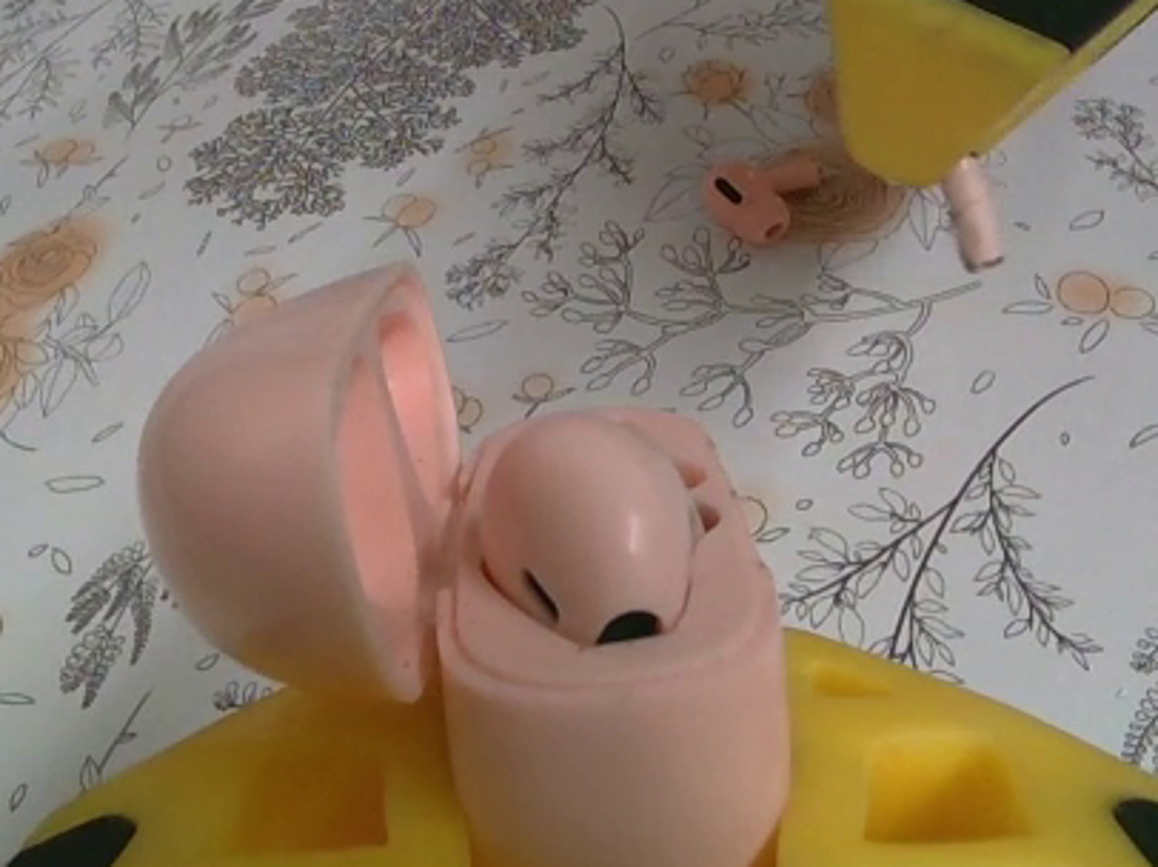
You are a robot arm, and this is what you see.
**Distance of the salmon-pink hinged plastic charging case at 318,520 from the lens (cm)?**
5.7 cm.

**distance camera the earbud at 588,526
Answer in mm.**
62 mm from the camera.

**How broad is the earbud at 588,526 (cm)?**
1.3 cm

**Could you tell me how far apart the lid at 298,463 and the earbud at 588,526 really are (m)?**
I get 0.016 m.

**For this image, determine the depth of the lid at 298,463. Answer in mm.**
Depth: 58 mm.

